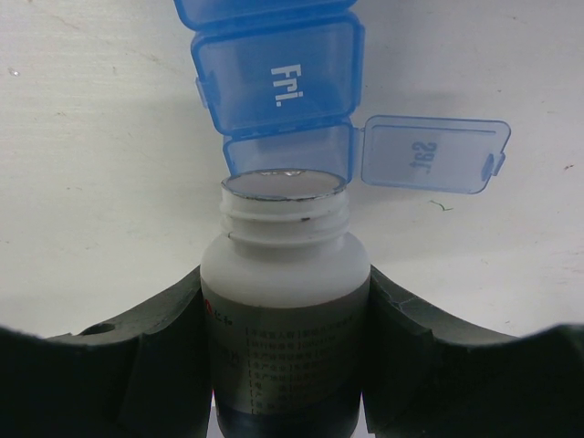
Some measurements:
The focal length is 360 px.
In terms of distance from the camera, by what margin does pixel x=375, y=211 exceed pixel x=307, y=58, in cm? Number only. 8.9
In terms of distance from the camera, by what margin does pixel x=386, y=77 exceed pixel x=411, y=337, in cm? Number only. 4.4
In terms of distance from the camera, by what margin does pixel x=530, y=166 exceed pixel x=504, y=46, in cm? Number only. 4.9
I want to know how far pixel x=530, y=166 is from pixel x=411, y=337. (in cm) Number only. 13.3
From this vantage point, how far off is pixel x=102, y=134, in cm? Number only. 11.7
